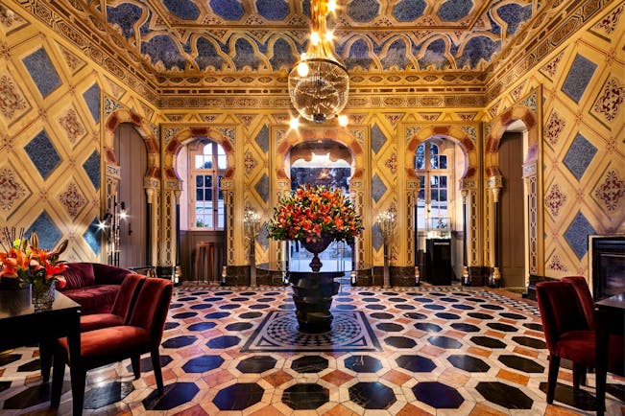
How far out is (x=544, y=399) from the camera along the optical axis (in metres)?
2.45

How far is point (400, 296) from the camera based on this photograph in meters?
6.11

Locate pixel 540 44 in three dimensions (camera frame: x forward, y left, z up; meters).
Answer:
(5.37, -4.15, 2.97)

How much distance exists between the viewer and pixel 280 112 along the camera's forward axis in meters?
7.49

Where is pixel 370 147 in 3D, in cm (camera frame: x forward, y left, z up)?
(742, -145, 153)

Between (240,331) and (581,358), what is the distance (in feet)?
11.8

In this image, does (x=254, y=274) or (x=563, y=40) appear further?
(x=254, y=274)

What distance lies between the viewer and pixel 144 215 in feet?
23.3

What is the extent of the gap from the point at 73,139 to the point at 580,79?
8.02 meters

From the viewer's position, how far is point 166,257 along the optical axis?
7395 mm

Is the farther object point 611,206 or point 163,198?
point 163,198

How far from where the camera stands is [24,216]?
400cm

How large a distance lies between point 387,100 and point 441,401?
6663 mm

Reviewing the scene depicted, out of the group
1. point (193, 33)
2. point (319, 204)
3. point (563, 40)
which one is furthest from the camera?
point (193, 33)

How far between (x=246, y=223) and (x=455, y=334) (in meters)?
5.04

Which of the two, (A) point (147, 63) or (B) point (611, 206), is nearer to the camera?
(B) point (611, 206)

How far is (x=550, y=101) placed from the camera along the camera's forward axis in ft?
16.8

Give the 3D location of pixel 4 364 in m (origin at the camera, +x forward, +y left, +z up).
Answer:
(3.17, 3.30, -1.68)

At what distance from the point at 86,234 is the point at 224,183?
305 centimetres

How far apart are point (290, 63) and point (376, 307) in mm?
5903

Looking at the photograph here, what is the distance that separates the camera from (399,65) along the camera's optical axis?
288 inches

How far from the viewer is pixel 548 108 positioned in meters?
5.17

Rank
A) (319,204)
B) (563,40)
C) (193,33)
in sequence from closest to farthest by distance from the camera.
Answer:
(319,204) → (563,40) → (193,33)
